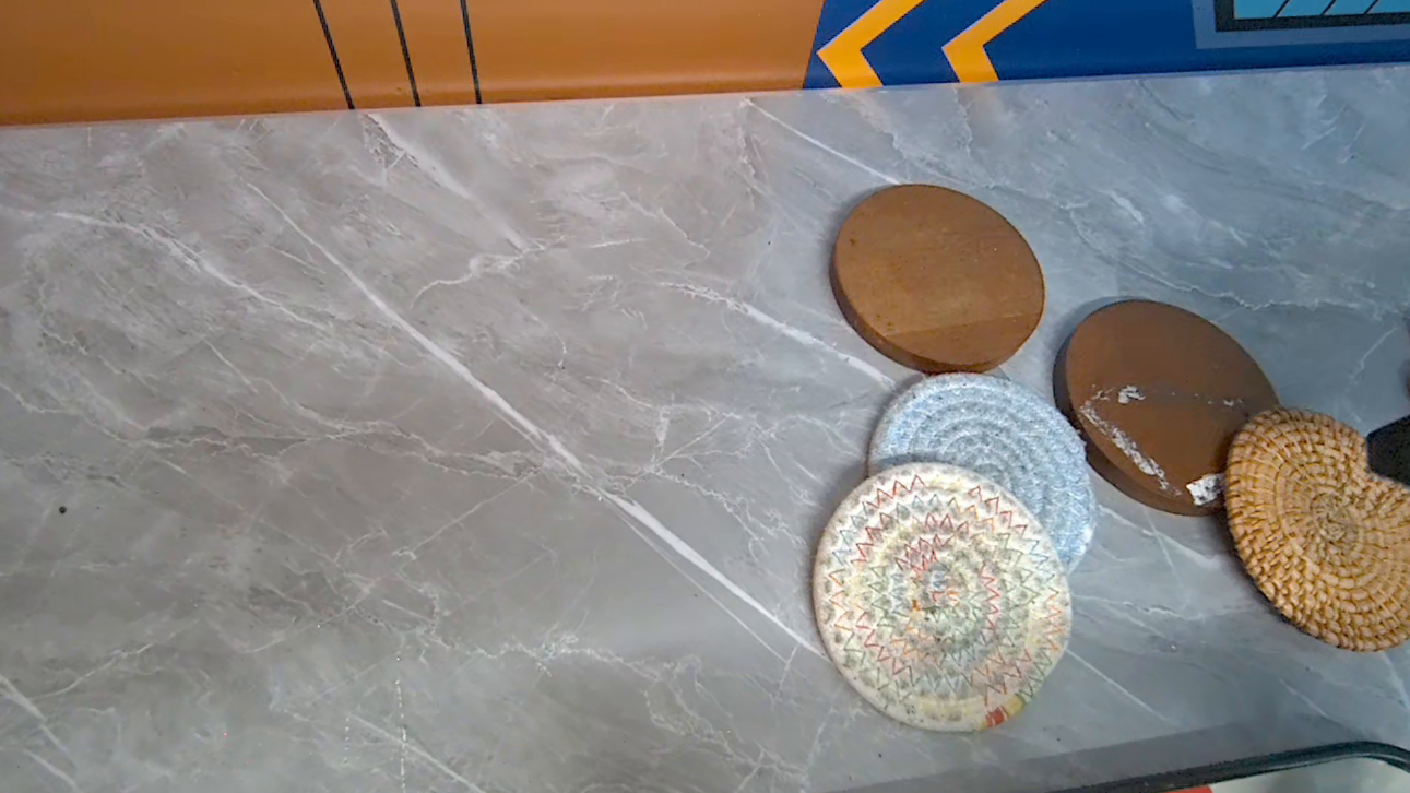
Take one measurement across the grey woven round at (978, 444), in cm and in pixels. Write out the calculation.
Real span ≈ 10.2 cm
Endpoints: (893, 401), (1095, 504)
Span in pixels = √((1095 - 893)² + (504 - 401)²) = 227 px
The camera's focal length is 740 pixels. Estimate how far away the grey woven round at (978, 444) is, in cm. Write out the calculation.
Depth = focal length × real span / span in pixels = 740 × 10.2 / 227 = 33.3 cm
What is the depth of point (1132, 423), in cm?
35.1
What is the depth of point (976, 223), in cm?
39.4
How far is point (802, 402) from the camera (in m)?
0.351
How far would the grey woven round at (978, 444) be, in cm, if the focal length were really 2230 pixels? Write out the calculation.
Depth = focal length × real span / span in pixels = 2230 × 10.2 / 227 = 100.2 cm
